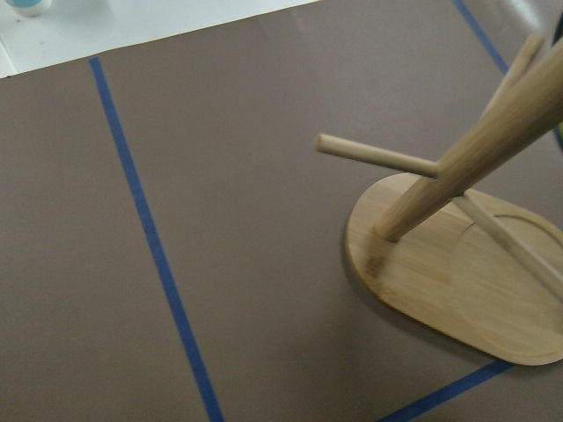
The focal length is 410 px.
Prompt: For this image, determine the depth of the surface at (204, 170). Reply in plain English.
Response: I'd say 0.365 m.

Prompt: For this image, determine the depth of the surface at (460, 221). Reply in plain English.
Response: The surface at (460, 221) sits about 0.361 m away.

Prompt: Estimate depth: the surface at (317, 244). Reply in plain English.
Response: Its depth is about 0.350 m.

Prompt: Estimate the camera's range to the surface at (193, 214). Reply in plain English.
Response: It's roughly 0.351 m from the lens.

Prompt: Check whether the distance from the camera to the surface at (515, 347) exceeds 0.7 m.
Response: Nope

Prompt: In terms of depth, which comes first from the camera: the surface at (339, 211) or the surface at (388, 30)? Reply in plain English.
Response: The surface at (339, 211) is nearer the lens.

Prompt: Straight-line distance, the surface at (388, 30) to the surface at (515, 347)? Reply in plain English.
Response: Estimated: 0.329 m.

